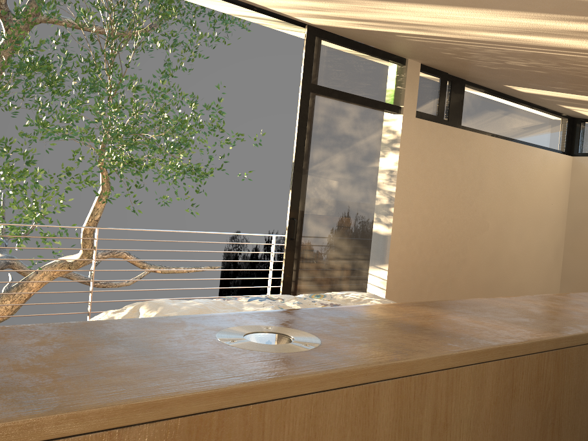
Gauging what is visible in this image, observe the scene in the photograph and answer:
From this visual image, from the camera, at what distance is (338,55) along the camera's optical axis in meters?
4.52

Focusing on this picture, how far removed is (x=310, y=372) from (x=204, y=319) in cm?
27

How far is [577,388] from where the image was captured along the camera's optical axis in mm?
980

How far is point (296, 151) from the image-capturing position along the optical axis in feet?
14.3

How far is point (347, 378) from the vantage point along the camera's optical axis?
2.17 feet

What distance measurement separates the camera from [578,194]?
6573 millimetres

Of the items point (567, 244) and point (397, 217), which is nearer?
point (397, 217)

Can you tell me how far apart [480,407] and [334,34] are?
13.3 feet

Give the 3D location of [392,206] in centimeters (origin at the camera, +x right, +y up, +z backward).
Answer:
(87, 13, -499)

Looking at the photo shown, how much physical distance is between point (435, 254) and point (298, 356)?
4849 millimetres

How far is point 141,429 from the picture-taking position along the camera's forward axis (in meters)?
0.52

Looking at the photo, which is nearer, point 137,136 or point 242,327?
point 242,327

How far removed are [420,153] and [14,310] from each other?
8.58 meters

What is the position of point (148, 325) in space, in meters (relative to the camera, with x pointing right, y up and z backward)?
(-0.20, -0.14, -0.80)

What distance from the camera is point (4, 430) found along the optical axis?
0.46 m

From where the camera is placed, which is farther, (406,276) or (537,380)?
(406,276)

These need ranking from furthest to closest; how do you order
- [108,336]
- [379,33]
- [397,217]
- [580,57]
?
1. [397,217]
2. [379,33]
3. [580,57]
4. [108,336]

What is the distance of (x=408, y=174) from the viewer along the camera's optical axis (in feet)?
16.6

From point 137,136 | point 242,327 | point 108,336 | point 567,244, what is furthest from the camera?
point 137,136

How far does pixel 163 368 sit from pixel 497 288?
586 cm

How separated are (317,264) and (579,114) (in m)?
3.91

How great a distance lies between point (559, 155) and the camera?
6.47 metres

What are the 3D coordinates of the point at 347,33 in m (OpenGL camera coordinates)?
(0.41, 1.44, -4.35)
